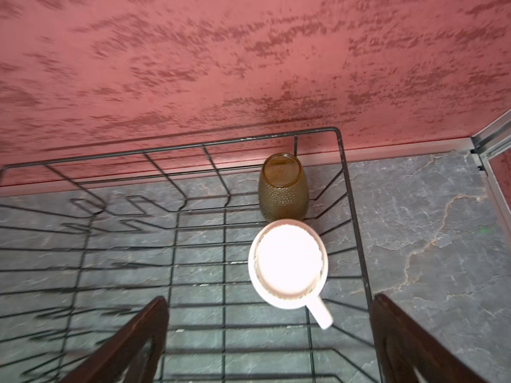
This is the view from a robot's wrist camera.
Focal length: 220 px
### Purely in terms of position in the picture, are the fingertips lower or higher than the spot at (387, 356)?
Higher

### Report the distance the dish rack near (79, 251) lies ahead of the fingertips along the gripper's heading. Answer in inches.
Roughly 8.6 inches

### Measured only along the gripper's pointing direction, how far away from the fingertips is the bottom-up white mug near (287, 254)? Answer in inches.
Roughly 4.2 inches

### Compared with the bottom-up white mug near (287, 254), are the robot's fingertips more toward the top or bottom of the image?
Bottom

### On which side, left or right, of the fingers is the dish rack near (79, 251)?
Left

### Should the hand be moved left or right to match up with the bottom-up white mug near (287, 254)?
Right

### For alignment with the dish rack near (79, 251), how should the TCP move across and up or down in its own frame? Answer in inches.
Left: 12.3 inches; down: 6.6 inches

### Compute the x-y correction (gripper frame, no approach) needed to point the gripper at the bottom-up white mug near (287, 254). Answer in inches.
Right: 1.0 inches; down: 2.8 inches

